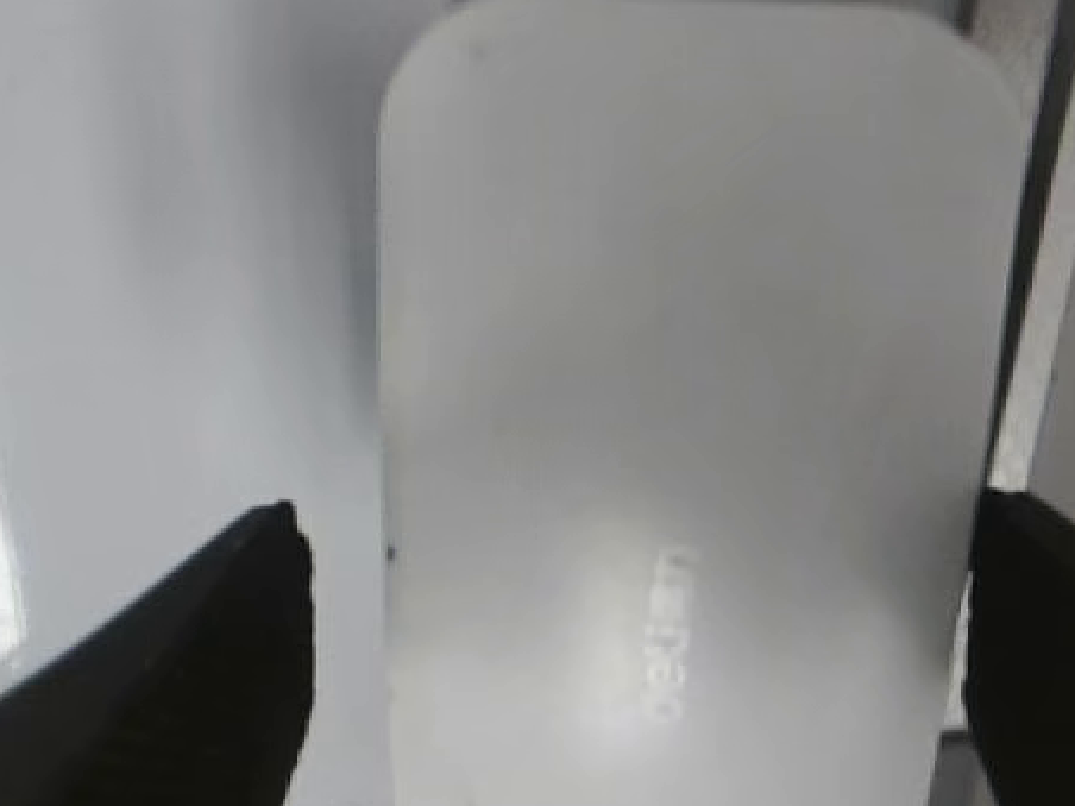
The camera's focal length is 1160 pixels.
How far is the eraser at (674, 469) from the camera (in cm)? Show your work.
Physical size ≈ 6.1 cm
Edge pixels: (386, 469), (981, 469)
Size in the image = 981 - 386 = 595 px
Depth = focal length · physical size / size in the image = 1160 · 6.1 / 595 = 11.9 cm
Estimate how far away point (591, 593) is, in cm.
12.3
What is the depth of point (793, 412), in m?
0.116
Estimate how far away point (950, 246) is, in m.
0.113
